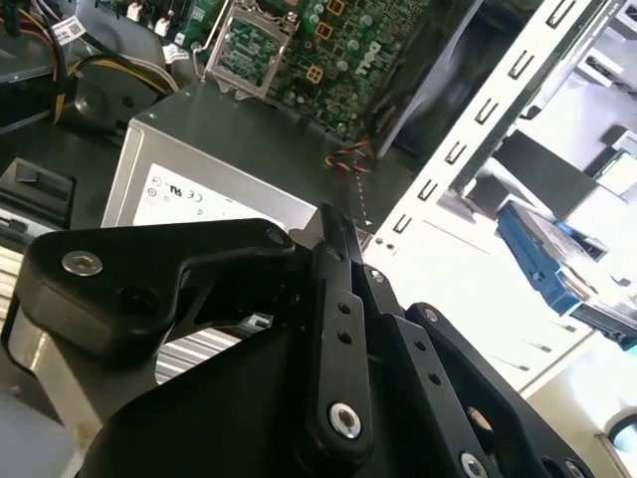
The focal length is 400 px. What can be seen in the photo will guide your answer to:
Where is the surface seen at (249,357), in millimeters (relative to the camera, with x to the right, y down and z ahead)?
(-13, 23, 76)

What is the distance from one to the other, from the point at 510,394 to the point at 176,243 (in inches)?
3.30

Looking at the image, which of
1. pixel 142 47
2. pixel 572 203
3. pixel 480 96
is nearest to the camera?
pixel 480 96

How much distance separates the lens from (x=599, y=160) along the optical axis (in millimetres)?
358

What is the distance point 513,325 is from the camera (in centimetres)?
47.4

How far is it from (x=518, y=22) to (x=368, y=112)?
11.2 centimetres

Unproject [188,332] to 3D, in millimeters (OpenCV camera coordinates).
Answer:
(-31, 23, 95)

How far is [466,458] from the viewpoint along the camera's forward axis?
0.208 feet

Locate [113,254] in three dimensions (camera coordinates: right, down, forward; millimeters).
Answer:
(-40, 3, 77)

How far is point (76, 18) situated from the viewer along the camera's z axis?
28.1 cm

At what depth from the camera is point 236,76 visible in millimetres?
305

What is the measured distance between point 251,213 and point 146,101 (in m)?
0.189

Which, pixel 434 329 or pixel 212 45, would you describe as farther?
pixel 212 45

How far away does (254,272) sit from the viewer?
0.101 m

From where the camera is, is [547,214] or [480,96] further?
[547,214]

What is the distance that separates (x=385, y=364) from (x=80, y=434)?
6.0cm

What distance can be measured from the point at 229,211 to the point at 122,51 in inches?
7.85

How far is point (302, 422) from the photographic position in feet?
0.199

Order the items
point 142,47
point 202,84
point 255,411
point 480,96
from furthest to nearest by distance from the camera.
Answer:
point 142,47, point 202,84, point 480,96, point 255,411

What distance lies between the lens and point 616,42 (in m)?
0.305

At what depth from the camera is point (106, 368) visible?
66mm

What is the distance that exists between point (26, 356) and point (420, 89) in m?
0.180
